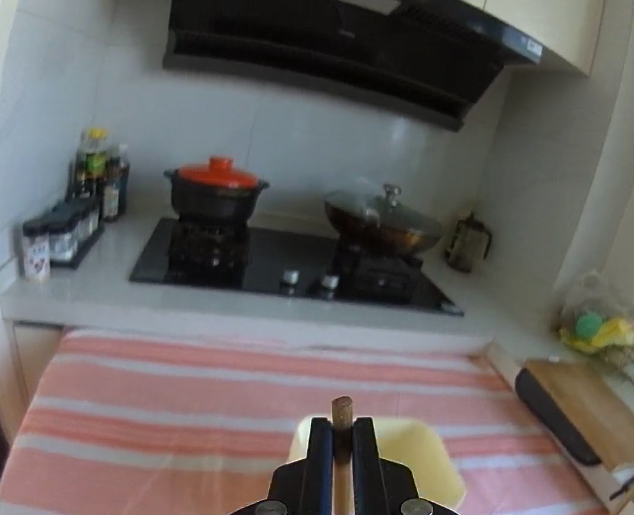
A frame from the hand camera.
Operator: Find a pink-and-white striped cloth. Give the pixel, then the depth in cm.
Robot: [185, 418], 50.0 cm
Operator: Of the surface at [37, 401] and the lidded pan at [384, 225], which sits deeper in the scene?
Robot: The lidded pan at [384, 225].
Operator: How far from the camera would you say the red-lidded pot is, in cm?
Robot: 84.5 cm.
Operator: Can the camera see the stove right now?
Robot: Yes.
